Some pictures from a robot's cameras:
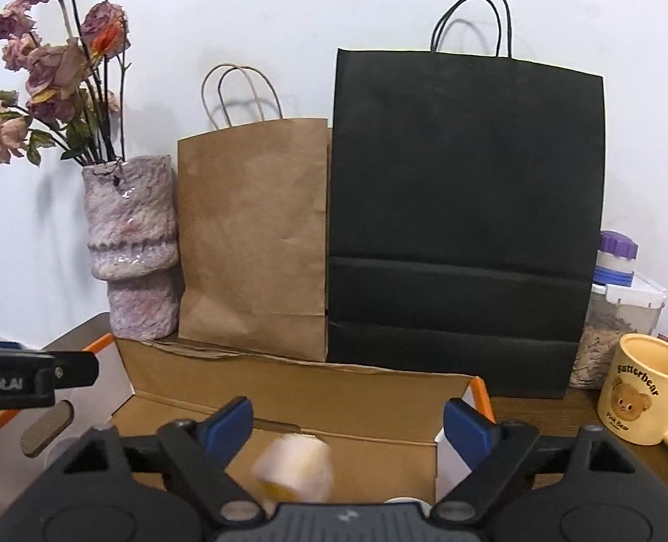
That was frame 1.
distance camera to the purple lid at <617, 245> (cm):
28
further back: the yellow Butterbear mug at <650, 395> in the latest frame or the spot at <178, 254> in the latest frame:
spot at <178, 254> in the latest frame
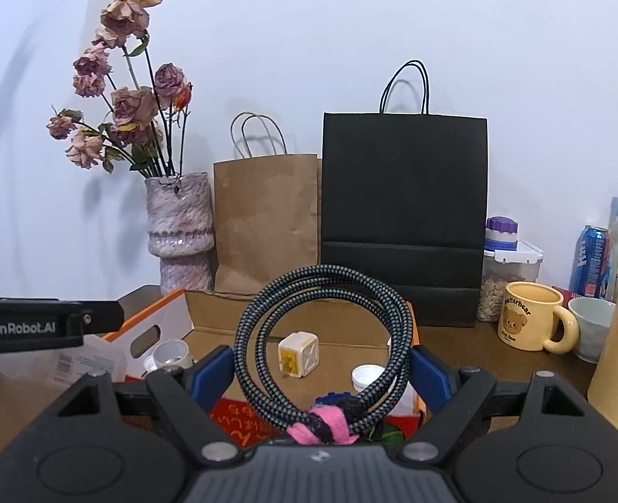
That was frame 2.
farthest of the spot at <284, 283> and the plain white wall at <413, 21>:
plain white wall at <413, 21>
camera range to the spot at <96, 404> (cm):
7
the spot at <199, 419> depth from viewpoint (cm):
7
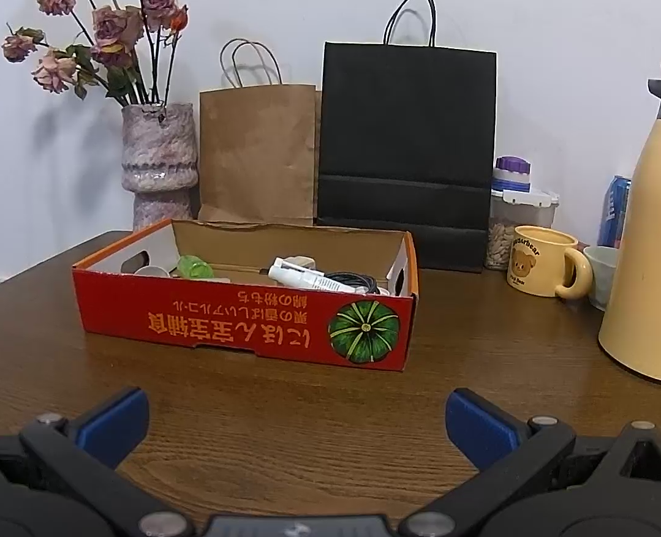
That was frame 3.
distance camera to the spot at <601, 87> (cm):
65
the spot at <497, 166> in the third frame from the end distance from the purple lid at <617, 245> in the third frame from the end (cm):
15
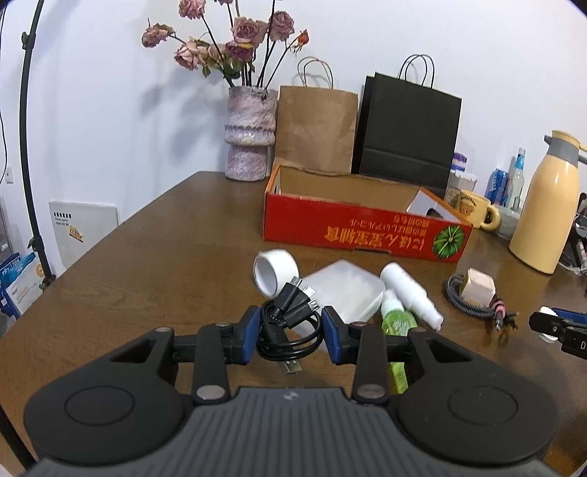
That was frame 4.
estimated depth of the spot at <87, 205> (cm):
82
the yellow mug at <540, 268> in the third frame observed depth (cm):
56
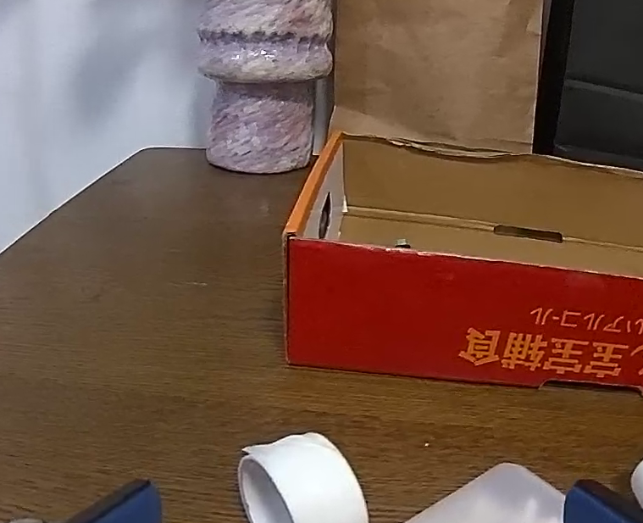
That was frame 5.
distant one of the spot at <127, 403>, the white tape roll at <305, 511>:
spot at <127, 403>
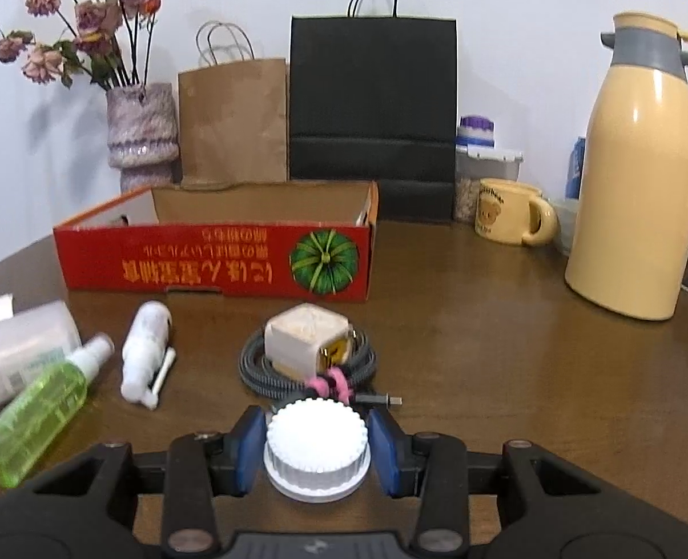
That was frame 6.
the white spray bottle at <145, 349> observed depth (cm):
25
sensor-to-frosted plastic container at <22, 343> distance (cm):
22
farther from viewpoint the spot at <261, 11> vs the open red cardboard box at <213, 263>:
spot at <261, 11>
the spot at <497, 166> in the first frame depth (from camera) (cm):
28
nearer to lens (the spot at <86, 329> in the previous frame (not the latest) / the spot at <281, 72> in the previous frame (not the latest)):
spot at <86, 329> in the previous frame (not the latest)
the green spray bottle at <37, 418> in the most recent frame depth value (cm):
18
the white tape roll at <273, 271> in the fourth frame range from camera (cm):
27
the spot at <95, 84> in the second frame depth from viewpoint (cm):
50
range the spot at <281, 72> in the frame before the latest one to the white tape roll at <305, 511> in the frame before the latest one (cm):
46
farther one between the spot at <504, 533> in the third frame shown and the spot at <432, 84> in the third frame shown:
spot at <432, 84> in the third frame shown
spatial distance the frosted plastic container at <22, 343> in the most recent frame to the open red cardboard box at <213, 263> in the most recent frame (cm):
18
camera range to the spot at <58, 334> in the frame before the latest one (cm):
34
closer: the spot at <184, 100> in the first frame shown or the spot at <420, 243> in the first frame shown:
spot at <420, 243> in the first frame shown
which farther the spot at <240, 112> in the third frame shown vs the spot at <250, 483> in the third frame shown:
spot at <240, 112> in the third frame shown
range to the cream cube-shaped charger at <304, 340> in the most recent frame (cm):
25
